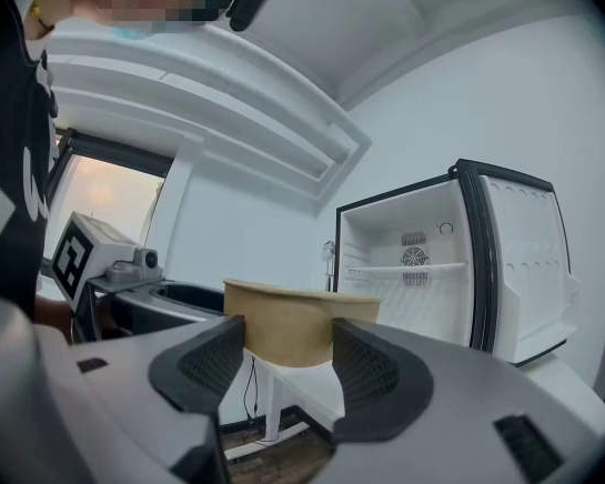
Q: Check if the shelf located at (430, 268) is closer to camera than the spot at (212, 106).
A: yes
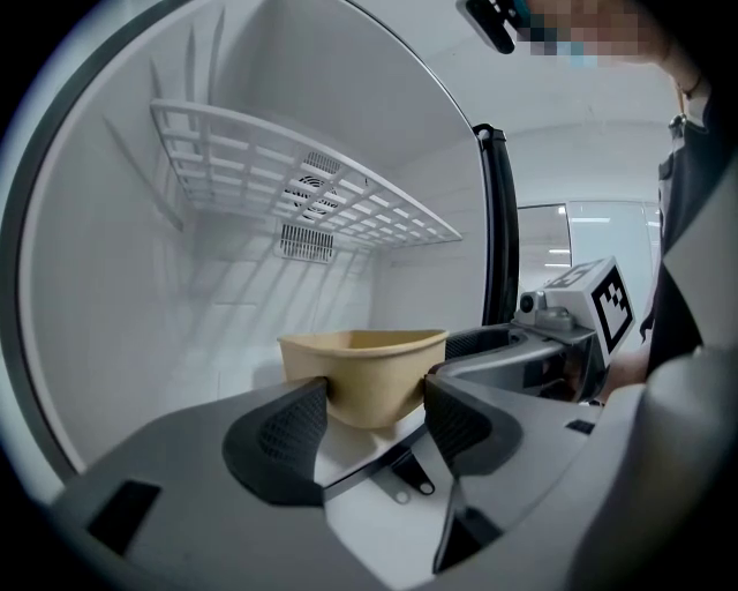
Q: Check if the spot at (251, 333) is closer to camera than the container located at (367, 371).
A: no
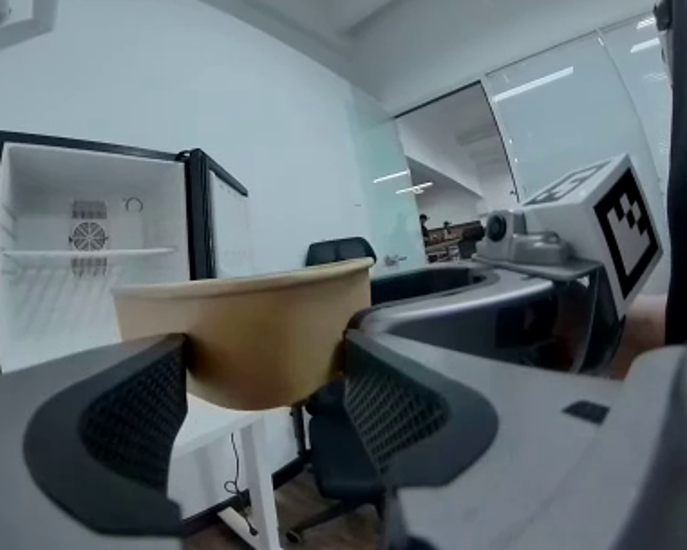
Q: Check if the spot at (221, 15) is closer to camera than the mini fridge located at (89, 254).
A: no
